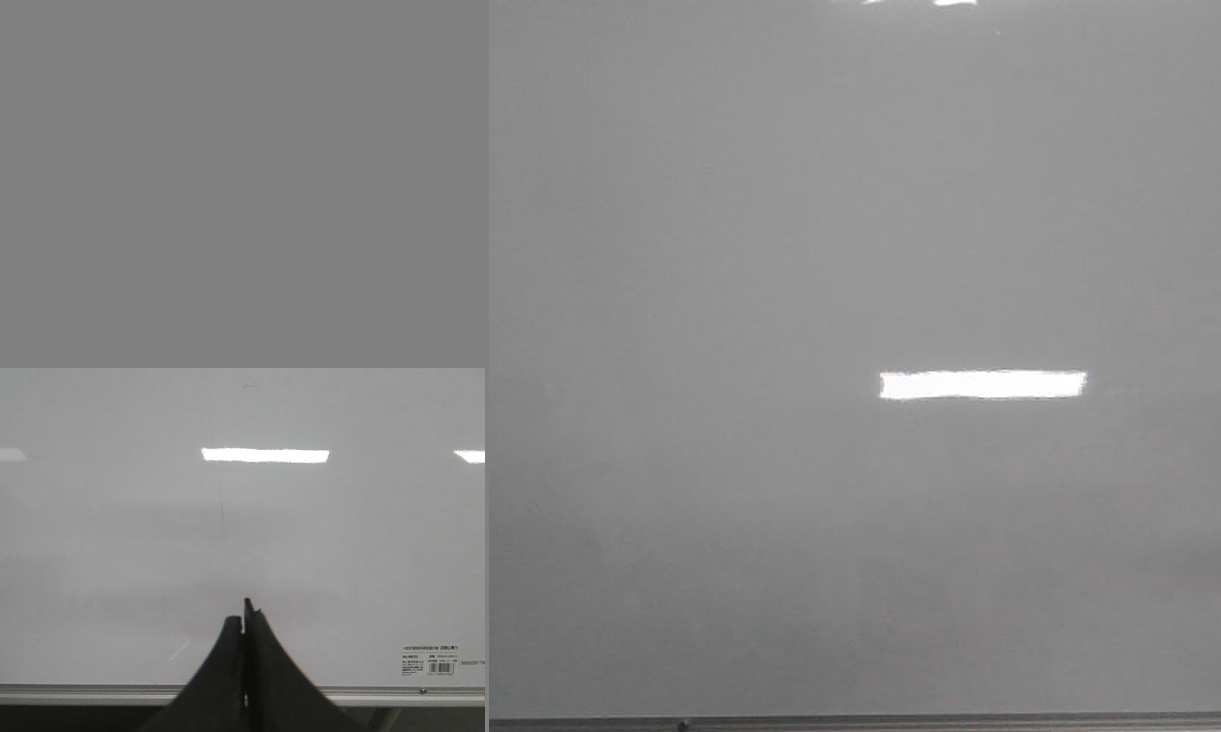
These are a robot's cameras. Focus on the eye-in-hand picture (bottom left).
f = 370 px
The real-world length of the printed label at pixel (x=441, y=659) comes to approximately 0.051 m.
As far as I can tell, the whiteboard at pixel (x=114, y=558) is 0.307 m from the camera.
Measured point to point, the whiteboard at pixel (x=114, y=558) and the printed label at pixel (x=441, y=659) are 0.298 m apart.
The camera is separated from the printed label at pixel (x=441, y=659) by 0.335 m.
